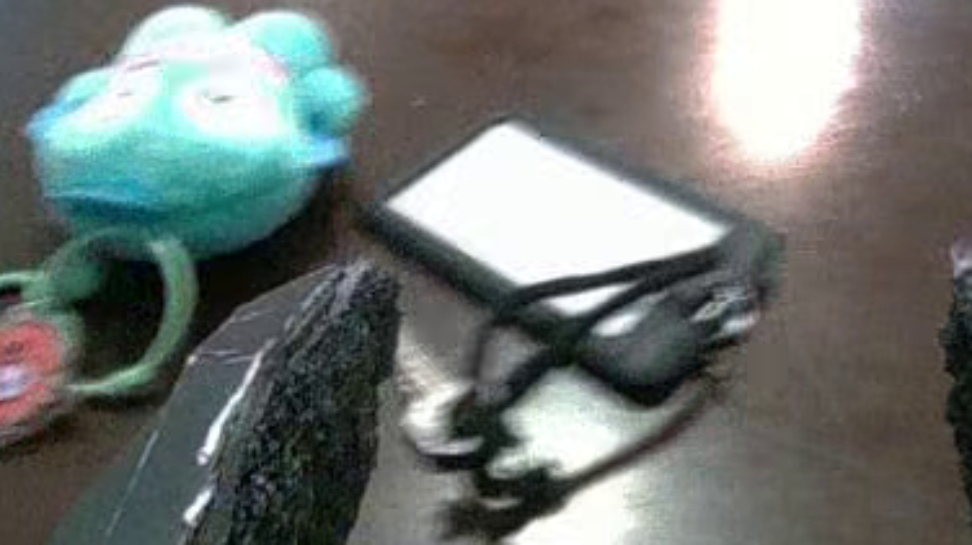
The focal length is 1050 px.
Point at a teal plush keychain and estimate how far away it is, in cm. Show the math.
Location: (182, 151)
Endpoints: (34, 152), (196, 289)
Size in the image = sqrt((196 - 34)**2 + (289 - 152)**2) = 212 px
True size ~ 5.4 cm
Distance from the camera = focal length * true size / size in the image = 1050 * 5.4 / 212 = 26.7 cm
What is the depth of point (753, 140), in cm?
32.8
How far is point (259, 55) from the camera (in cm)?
29.0
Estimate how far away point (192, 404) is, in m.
0.08
